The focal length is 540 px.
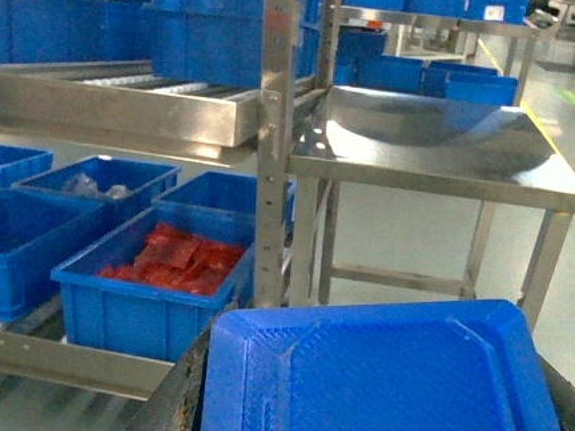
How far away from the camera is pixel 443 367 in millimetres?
70

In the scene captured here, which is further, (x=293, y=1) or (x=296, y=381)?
(x=293, y=1)

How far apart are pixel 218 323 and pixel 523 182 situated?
38.41 inches

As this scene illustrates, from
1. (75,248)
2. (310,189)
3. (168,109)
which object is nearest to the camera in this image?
(168,109)

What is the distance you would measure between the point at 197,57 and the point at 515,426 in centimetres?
134.2

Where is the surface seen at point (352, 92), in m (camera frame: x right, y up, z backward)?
(0.181, 0.344, -1.497)

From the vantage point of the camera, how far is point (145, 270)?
4.352 ft

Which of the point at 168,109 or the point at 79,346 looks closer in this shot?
the point at 168,109

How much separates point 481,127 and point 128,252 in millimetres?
924

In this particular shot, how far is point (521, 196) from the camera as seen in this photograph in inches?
36.97

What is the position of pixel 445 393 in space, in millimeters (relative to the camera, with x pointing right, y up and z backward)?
(20, -23, -68)

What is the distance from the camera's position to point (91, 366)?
112.2 cm

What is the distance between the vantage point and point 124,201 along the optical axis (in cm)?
160.3

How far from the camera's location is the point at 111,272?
4.142 feet

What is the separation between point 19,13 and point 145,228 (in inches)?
23.45

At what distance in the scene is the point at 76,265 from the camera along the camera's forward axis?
3.826 ft

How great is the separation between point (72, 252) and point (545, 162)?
1.122 m

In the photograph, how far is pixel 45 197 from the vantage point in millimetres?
1569

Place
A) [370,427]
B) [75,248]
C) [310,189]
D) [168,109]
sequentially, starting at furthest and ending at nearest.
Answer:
[75,248] → [310,189] → [168,109] → [370,427]

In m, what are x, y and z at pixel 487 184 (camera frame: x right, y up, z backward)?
(0.360, 0.056, -0.949)

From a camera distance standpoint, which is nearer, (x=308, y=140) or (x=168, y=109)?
(x=168, y=109)

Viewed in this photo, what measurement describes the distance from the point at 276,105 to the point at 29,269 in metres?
0.703

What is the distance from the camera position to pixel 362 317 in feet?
0.247
